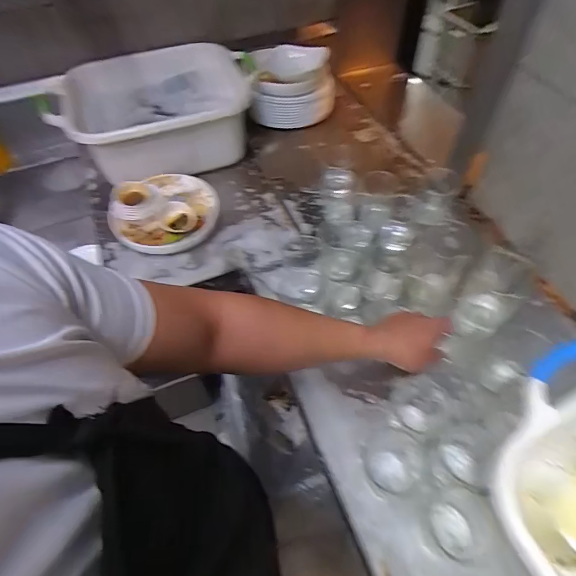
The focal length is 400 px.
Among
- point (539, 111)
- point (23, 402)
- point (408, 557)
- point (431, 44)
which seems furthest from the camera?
point (431, 44)

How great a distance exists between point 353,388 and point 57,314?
0.497 meters

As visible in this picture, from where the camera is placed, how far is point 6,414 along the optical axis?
19.9 cm

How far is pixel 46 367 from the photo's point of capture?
0.731 feet

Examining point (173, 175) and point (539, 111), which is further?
point (173, 175)

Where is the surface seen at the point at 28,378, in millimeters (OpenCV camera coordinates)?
(-137, 48, 212)

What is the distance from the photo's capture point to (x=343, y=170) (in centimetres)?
88.8

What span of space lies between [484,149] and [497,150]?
0.096 feet

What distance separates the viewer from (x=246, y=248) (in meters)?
0.852

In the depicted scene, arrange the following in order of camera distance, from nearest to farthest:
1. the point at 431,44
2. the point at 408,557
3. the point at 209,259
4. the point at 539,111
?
1. the point at 408,557
2. the point at 539,111
3. the point at 209,259
4. the point at 431,44

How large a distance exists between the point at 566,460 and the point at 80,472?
52.2cm

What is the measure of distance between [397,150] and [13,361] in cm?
102.5

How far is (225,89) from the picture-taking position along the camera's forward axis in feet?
3.220

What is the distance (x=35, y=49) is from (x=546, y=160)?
3.717 feet

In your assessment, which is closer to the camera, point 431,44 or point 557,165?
point 557,165

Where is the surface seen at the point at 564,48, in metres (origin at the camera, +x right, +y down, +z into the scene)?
(0.421, -0.364, 0.600)

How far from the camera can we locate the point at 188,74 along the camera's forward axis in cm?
99.2

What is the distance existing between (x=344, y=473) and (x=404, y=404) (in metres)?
0.138

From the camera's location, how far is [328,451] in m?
0.592

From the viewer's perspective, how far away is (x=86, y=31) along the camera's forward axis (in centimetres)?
90.7

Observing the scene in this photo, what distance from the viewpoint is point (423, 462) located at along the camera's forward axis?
21.22 inches

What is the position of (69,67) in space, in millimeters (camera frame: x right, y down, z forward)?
(-533, -538, 975)

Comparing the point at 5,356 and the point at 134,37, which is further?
the point at 134,37
